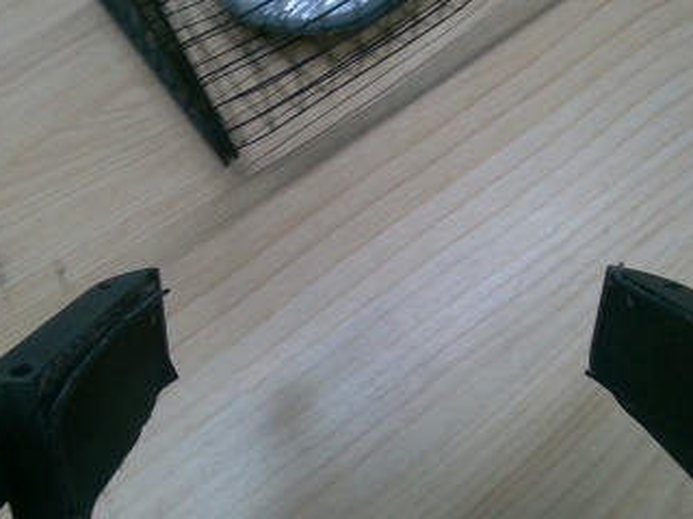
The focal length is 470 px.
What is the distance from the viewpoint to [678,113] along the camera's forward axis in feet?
0.556

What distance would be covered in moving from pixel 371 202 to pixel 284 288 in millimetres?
43

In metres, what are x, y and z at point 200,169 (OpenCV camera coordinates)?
(-0.057, -0.035, 0.181)

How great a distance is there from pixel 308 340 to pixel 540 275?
77 mm

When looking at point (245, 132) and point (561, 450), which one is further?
point (245, 132)

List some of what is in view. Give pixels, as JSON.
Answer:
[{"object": "mesh", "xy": [323, 9]}]

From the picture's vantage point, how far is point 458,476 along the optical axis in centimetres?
13.2

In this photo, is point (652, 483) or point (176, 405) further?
point (176, 405)

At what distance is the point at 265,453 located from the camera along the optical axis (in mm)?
139

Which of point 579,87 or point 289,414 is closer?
point 289,414

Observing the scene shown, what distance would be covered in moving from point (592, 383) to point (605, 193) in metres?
0.064

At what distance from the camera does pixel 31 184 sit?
0.187 metres

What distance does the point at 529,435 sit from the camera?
134 millimetres

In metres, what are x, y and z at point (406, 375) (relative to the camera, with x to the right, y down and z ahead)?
(0.018, 0.035, 0.144)

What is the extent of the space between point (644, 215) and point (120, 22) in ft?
0.761

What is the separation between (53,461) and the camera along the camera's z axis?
57 mm

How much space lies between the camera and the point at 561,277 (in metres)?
0.151

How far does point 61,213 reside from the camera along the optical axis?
0.591 feet
